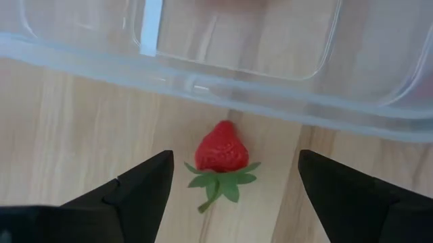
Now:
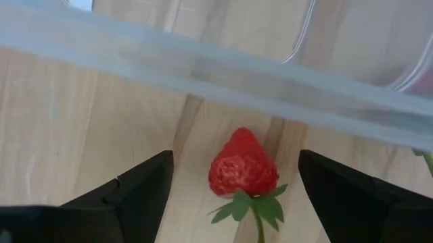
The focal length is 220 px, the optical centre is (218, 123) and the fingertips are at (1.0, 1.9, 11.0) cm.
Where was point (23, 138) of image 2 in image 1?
[109, 144]
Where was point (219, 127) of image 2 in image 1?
[257, 134]
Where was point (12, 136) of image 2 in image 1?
[102, 143]
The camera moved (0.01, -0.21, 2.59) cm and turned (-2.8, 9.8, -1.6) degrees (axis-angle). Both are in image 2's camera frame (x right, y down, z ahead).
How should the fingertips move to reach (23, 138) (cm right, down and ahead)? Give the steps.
In image 1: (109, 144)
Lens distortion: small
Without the rotation = (109, 144) rotated by (2.8, -9.8, 1.6) degrees = (57, 131)
Parallax in x = 57 - 23 = 34 px
Pixels from centre = 57 - 218 = -161 px
Depth = (focal length * move right - pixels from centre * move ahead) / parallax = (220 * 0.01 - (-161) * 2.59) / 34 = (2.2 - (-416.99)) / 34 = 419.19 / 34 = 12.3 cm
Right of the camera ~ -11.1 cm
Down from the camera ~ 0.8 cm
Offset = (right, down, depth) - fingertips = (-11.1, 0.8, 12.3) - (1.0, 1.9, 11.0) = (-12.1, -1.1, 1.3) cm
Would the fingertips close on that exact spot? no
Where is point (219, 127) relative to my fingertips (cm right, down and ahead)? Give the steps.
In image 1: (257, 134)
Lens distortion: small
Without the rotation = (257, 134) rotated by (2.8, -9.8, 1.6) degrees = (219, 124)
Parallax in y = 124 - 127 = -3 px, too small to triangulate
Estimated depth ~ 11.7 cm
Right of the camera = (x - centre x) * depth / focal length = (219 - 218) * 11.7 / 220 = 0.1 cm
Down from the camera = (y - centre y) * depth / focal length = (127 - 123) * 11.7 / 220 = 0.2 cm
Offset = (right, down, depth) - fingertips = (0.1, 0.2, 11.7) - (1.0, 1.9, 11.0) = (-0.9, -1.7, 0.7) cm
Would the fingertips close on that exact spot? maybe
